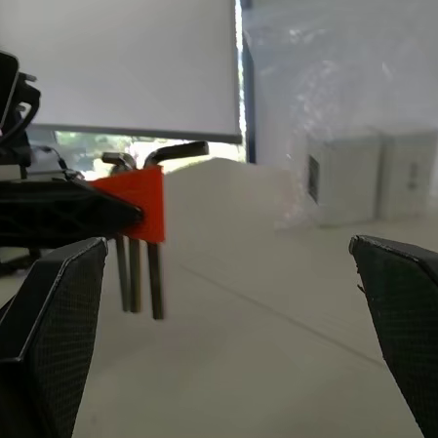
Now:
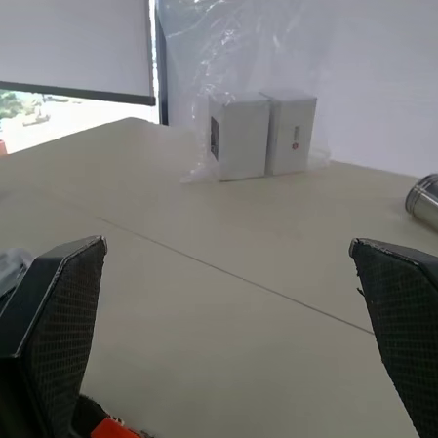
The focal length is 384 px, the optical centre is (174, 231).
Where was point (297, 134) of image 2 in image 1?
[414, 172]
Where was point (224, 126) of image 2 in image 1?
[326, 165]
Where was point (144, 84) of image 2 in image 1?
[230, 122]
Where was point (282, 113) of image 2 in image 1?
[396, 149]
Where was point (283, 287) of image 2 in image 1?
hidden
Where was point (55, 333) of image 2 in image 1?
on the gripper
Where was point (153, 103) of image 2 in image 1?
[240, 142]
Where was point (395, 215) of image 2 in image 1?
out of view
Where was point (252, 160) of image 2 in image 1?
[359, 203]
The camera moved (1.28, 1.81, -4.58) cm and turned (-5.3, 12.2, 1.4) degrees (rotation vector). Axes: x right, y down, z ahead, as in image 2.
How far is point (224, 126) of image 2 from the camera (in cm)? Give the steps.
Same point in image 1: (326, 165)
Lens distortion: small
Corrected for the turn = (326, 165) rotated by (5.3, -12.2, -1.4) degrees = (238, 130)
Disparity in x = 238 − 224 = 14 px
Pixels from centre = 238 − 174 = 64 px
Depth = (focal length × move right − pixels from centre × move ahead) / disparity = (384 × 1.28 − 64 × (-4.58)) / 14 = (491.52 − (-293.12)) / 14 = 784.64 / 14 = 56.0 cm
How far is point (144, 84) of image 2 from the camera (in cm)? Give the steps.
Same point in image 1: (230, 122)
Lens distortion: small
Corrected for the turn = (230, 122) rotated by (5.3, -12.2, -1.4) degrees = (145, 83)
Disparity in x = 145 − 144 = 1 px, too small to triangulate
Depth by eye ≈ 105.0 cm
